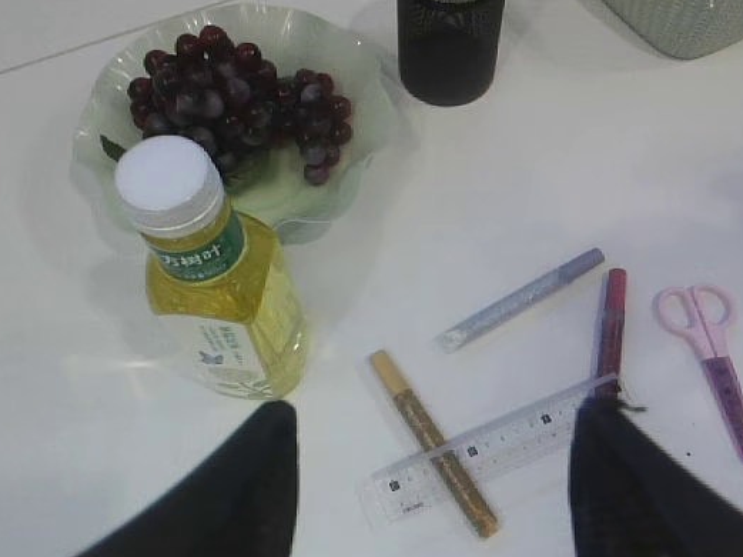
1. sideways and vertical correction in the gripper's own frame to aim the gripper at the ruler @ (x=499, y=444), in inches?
It's 1.7 in right and 7.5 in down.
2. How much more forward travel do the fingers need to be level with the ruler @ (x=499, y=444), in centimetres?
Still 26.4 cm.
